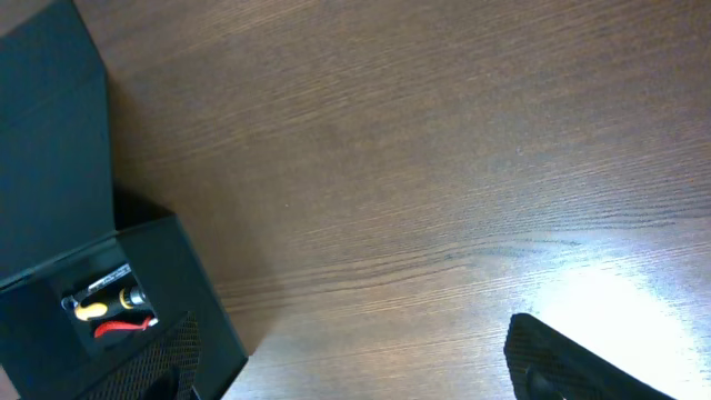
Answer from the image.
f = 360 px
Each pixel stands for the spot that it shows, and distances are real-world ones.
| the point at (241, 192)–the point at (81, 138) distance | 15.6 cm |
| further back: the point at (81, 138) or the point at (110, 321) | The point at (110, 321) |
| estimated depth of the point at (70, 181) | 31.1 cm |
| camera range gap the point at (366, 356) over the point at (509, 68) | 6.7 cm |
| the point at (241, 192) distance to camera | 36.8 cm |
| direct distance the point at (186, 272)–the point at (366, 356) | 20.5 cm |
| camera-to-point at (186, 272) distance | 36.6 cm |
